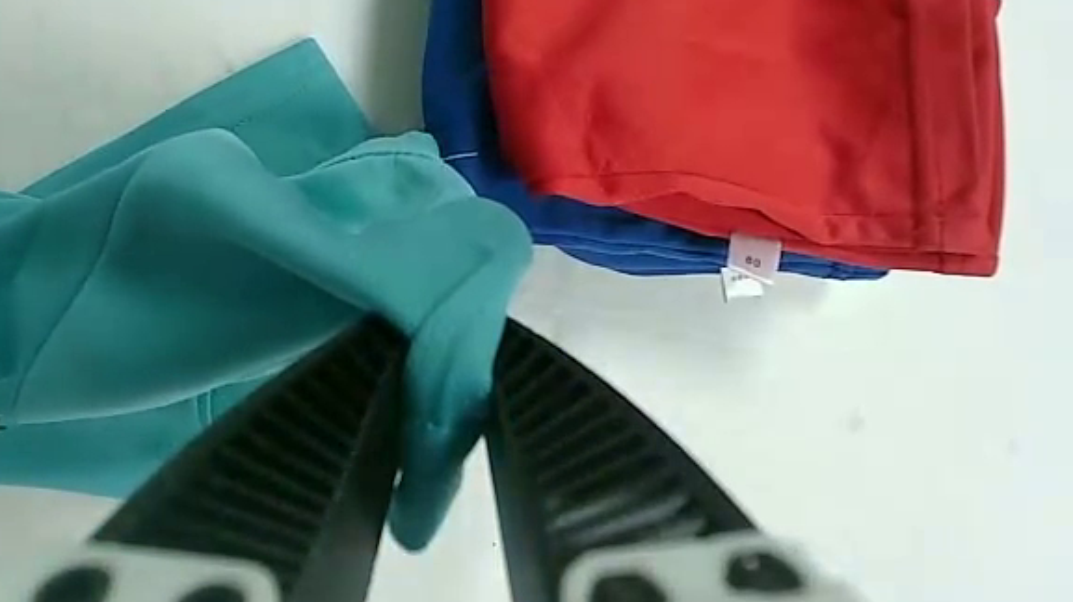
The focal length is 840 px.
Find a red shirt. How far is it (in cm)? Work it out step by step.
Pixel: (739, 15)
Opposite edges: (484, 7), (997, 49)
Size in pixels = √((997 − 484)² + (49 − 7)²) = 515 px
Real size ≈ 15.4 cm
Depth = focal length × real size / size in pixels = 840 × 15.4 / 515 = 25.1 cm
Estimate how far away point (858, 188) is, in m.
0.24
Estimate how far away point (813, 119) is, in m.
0.25
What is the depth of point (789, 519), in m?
0.30
